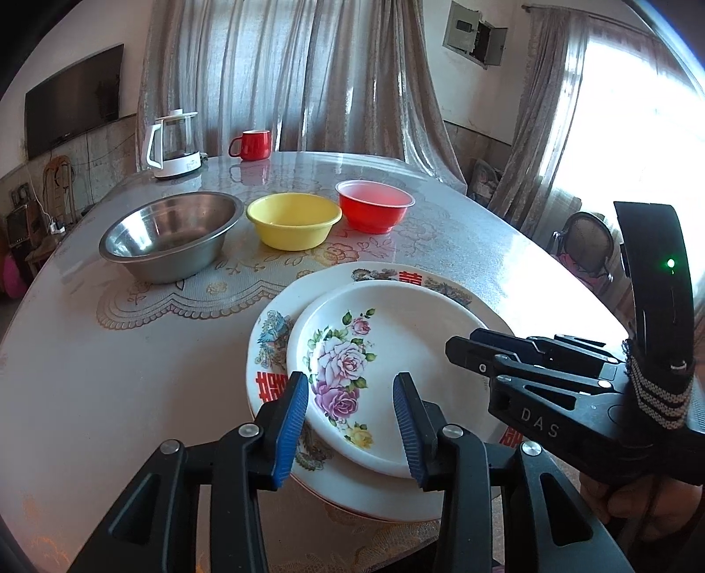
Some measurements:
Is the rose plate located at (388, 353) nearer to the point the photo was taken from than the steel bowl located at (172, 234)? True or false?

true

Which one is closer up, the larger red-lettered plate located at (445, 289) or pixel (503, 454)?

pixel (503, 454)

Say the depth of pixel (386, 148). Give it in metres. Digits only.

1.65

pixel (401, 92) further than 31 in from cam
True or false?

true

